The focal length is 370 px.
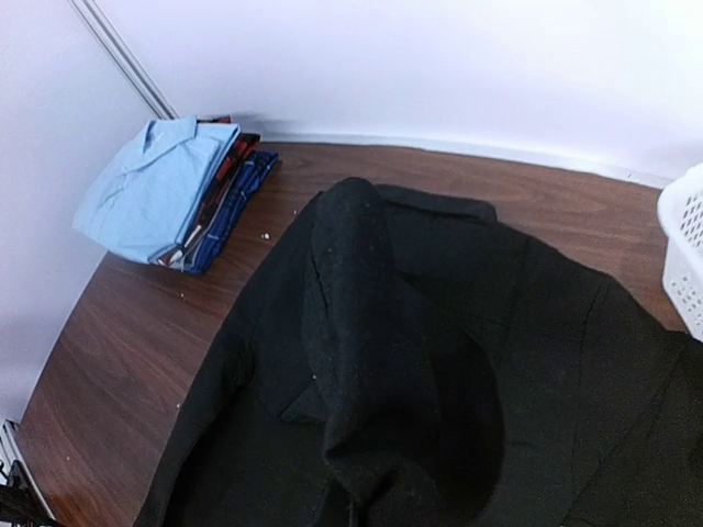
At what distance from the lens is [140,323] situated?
46.3 centimetres

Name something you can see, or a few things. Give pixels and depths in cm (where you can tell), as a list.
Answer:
- raised sleeve (363,329): 20.4 cm
- folded shirts (226,204): 49.0 cm
- light blue shirt (148,186): 44.9 cm
- white basket (685,257)

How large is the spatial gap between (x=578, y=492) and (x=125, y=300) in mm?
612

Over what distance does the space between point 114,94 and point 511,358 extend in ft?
2.627

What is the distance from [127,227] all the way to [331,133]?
32.7 cm

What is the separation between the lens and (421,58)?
38.6cm

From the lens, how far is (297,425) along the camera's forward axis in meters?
0.318

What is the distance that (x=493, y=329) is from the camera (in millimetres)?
310

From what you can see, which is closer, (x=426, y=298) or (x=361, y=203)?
(x=361, y=203)

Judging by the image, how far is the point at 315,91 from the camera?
1.640 ft

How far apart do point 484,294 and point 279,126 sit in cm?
45.4

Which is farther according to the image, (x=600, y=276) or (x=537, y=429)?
(x=600, y=276)

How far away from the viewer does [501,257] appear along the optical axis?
13.36 inches

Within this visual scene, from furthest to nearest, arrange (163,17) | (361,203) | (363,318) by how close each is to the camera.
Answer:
(163,17)
(361,203)
(363,318)

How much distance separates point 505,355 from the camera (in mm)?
296

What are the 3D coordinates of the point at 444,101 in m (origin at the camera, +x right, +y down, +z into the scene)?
(0.108, -0.198, 0.425)

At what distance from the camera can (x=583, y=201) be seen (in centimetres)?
35.3

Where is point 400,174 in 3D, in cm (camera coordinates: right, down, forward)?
(5.4, -10.9, 45.6)
